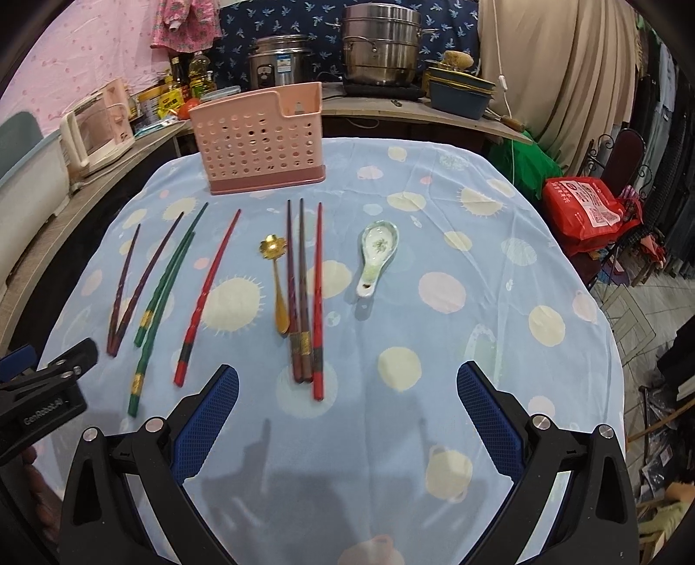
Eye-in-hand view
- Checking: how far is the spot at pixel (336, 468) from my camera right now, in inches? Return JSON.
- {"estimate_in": 5.8}
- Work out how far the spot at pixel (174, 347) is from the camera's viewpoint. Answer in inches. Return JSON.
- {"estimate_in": 7.9}
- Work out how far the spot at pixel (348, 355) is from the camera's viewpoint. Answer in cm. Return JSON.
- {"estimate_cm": 20.1}
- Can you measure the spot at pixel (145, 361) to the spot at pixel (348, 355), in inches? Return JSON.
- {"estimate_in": 7.3}
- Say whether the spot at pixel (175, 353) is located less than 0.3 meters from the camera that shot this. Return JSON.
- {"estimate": true}
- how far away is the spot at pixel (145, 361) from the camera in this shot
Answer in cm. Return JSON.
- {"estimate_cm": 18.6}
